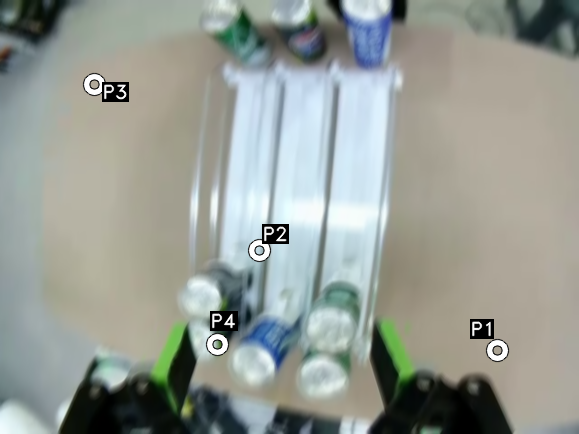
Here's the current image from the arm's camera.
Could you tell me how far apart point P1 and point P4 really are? The segment joining point P1 and point P4 has a length of 379 mm.
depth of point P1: Point P1 appears at a camera distance of 378 mm.
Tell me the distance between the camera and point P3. The distance from the camera to point P3 comes out to 533 mm.
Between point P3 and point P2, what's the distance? The vector from point P3 to point P2 has a length of 478 mm.
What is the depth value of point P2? In this image, the depth of point P2 is roughly 450 mm.
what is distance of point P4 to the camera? In this image, the depth of point P4 is roughly 343 mm.
